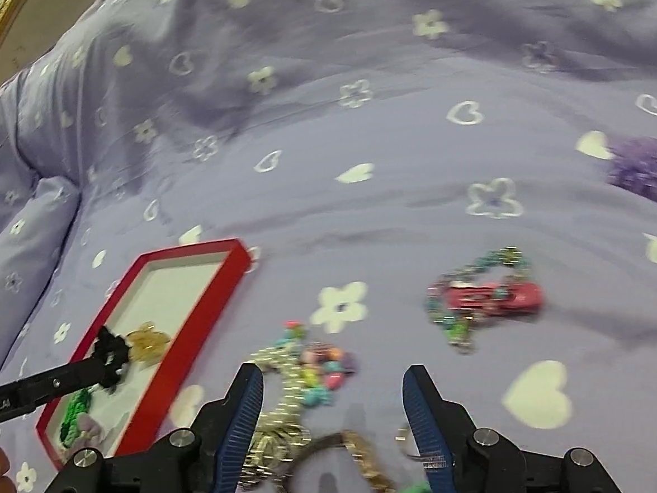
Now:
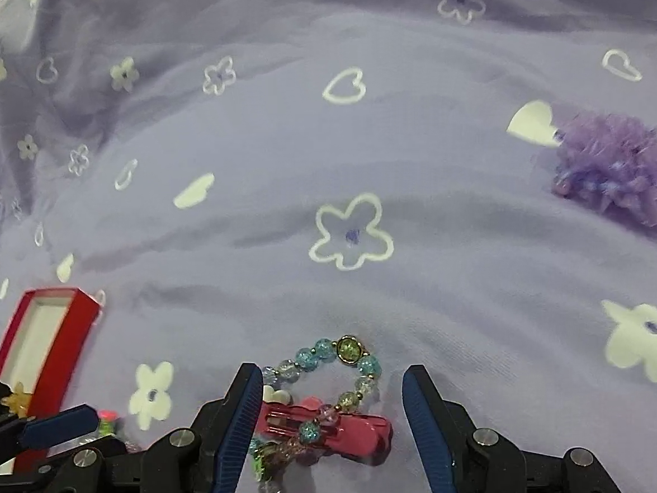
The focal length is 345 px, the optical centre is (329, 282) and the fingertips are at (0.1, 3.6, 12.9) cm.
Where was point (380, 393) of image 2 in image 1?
[535, 278]
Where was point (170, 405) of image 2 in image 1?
[365, 311]
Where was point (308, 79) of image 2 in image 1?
[434, 105]
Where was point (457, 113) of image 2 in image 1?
[544, 137]
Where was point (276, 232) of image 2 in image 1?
[440, 198]
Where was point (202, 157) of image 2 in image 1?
[354, 151]
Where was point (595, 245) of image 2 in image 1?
[638, 208]
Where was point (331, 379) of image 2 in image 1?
[501, 273]
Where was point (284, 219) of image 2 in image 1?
[445, 190]
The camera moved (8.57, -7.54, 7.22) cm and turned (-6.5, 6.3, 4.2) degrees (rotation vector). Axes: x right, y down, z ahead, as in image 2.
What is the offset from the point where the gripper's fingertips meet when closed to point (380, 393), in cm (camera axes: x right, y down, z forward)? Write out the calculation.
Same point in image 1: (535, 278)
Lens distortion: large, but it has little effect on this depth
With the camera's turn undone = (535, 278) rotated by (6.5, -6.3, -4.2) degrees = (486, 227)
Shift in y = 227 − 393 = -166 px
Pixels from centre = 227 − 282 = -55 px
Depth = (focal length × move down − pixels from centre × move ahead) ÷ shift = (345 × (-7.54) − (-55) × 7.22) ÷ (-166) = (-2601.3 − (-397.1)) ÷ (-166) = -2204.2 ÷ (-166) = 13.3 cm
Right of the camera ≈ 2.1 cm
Down from the camera ≈ 4.5 cm
Offset = (right, down, depth) − fingertips = (2.1, 4.5, 13.3) − (0.1, 3.6, 12.9) = (2.0, 0.9, 0.4) cm
If I closed now, would that point be between the fingertips? yes
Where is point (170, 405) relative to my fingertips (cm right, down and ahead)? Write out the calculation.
Same point in image 1: (365, 311)
Lens distortion: too large to triangulate
Depth by eye ≈ 16.5 cm
Right of the camera ≈ -8.6 cm
Down from the camera ≈ 6.7 cm
Offset = (right, down, depth) − fingertips = (-8.6, 6.7, 16.5) − (0.1, 3.6, 12.9) = (-8.7, 3.1, 3.6) cm
If I closed now, would that point be between the fingertips? no
